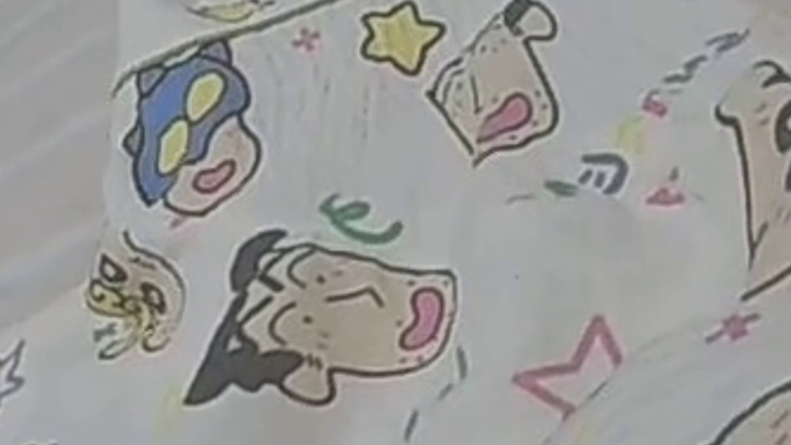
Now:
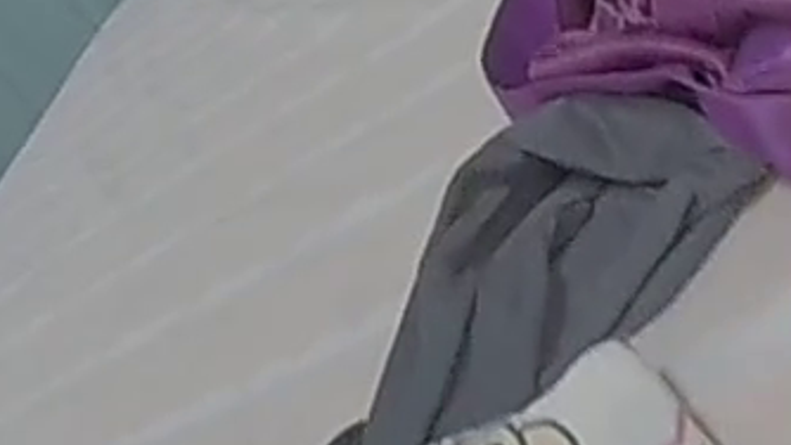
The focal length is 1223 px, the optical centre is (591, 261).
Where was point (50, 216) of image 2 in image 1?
out of view
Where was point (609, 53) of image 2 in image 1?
out of view
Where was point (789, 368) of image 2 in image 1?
out of view
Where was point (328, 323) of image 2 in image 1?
out of view
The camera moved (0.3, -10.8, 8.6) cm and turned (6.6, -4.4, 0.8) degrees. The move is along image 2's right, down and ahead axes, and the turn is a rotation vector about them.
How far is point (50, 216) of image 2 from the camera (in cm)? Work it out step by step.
In image 1: out of view, so can't triangulate
Depth ≈ 78.8 cm
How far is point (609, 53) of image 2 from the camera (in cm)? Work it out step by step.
In image 1: out of view, so can't triangulate
Depth ≈ 32.9 cm
